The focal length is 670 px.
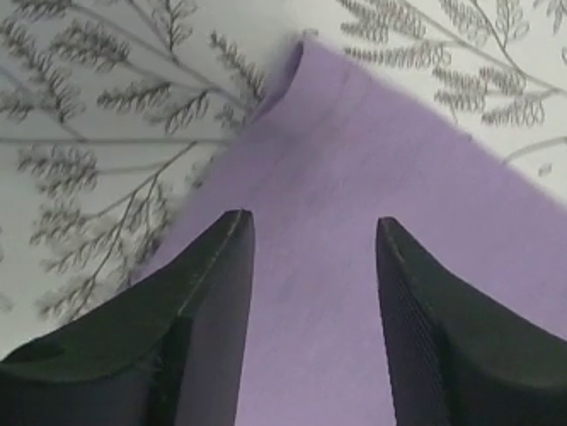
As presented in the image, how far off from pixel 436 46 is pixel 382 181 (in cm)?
3.9

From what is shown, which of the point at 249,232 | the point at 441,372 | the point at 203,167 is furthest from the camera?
the point at 203,167

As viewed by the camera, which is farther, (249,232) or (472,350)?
(249,232)

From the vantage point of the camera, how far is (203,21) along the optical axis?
156mm

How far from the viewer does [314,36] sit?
162mm

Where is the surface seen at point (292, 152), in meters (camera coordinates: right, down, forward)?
(0.002, -0.016, 0.175)

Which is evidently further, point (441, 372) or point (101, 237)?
point (101, 237)

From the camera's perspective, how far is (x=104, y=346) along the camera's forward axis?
79mm

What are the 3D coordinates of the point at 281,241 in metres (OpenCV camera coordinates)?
(0.000, 0.007, 0.186)

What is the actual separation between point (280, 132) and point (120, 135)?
4.0 centimetres

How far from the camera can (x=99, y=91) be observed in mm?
159

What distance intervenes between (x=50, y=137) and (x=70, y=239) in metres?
0.028

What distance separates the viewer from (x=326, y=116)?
0.172 m

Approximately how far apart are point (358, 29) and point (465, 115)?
40 mm

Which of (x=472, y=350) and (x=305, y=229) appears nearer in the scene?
(x=472, y=350)

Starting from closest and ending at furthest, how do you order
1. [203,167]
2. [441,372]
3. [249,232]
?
[441,372] → [249,232] → [203,167]

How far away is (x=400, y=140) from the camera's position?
17.9cm

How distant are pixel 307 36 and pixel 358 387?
11.3 cm

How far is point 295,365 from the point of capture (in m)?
0.206

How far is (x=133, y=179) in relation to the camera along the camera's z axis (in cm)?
17.1

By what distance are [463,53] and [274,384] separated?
0.112 m

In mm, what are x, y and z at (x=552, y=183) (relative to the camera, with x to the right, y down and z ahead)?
(80, -9, 195)

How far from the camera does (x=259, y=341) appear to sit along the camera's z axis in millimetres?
200
